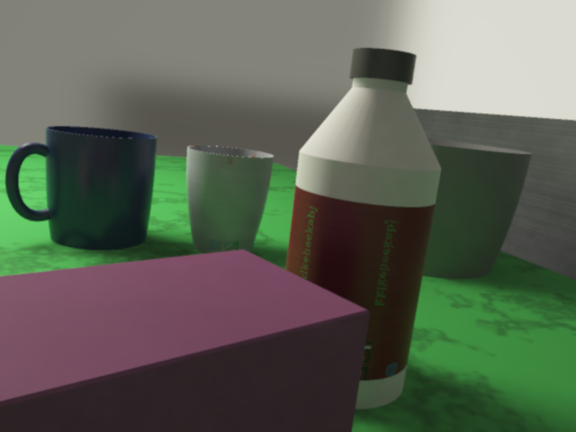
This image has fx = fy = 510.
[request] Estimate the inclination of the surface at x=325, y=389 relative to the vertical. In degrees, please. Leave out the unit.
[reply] 0
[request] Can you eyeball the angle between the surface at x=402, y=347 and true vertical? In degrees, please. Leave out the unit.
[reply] 1
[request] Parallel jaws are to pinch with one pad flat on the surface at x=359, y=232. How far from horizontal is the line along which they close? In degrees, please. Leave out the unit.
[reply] 0
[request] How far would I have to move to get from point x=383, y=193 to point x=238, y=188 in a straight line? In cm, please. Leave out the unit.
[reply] 23
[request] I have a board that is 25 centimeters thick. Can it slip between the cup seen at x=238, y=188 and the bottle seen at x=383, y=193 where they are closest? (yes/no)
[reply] no
